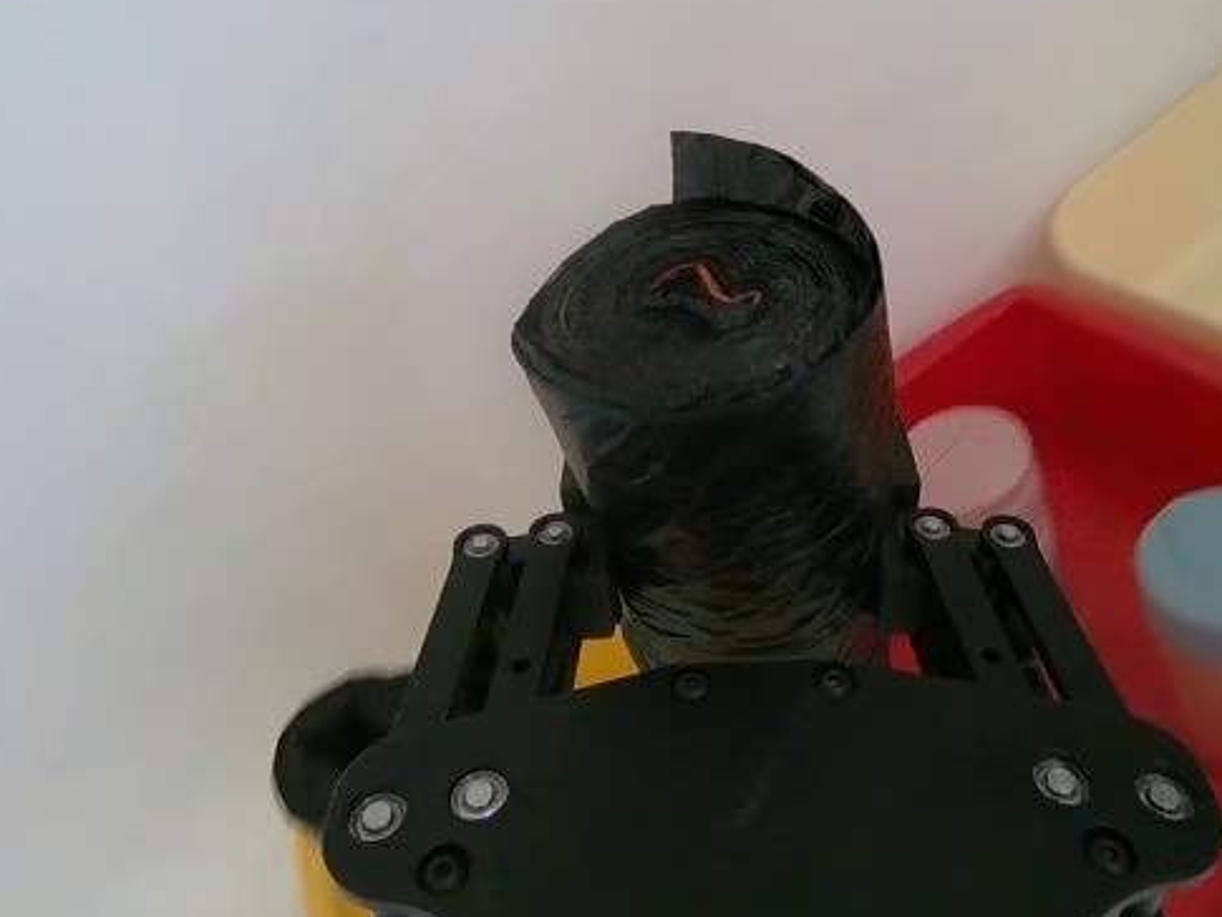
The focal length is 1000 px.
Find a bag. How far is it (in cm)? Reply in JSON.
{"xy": [711, 404], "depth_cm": 13.4}
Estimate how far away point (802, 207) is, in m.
0.152
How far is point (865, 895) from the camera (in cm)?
9.6
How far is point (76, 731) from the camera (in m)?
0.295
